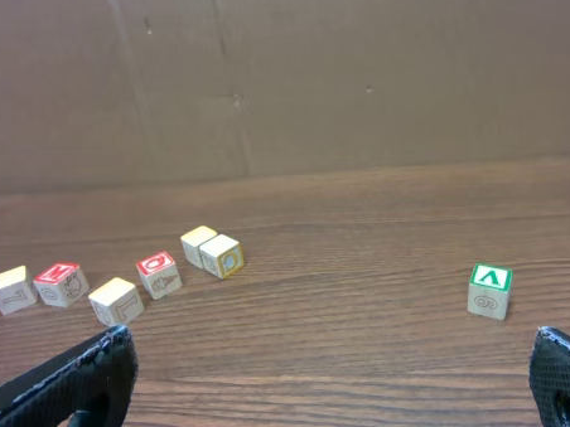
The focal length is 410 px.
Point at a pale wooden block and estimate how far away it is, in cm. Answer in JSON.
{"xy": [13, 294], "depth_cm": 39.4}
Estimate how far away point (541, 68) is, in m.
0.552
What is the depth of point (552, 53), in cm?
54.3
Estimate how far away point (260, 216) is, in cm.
52.6
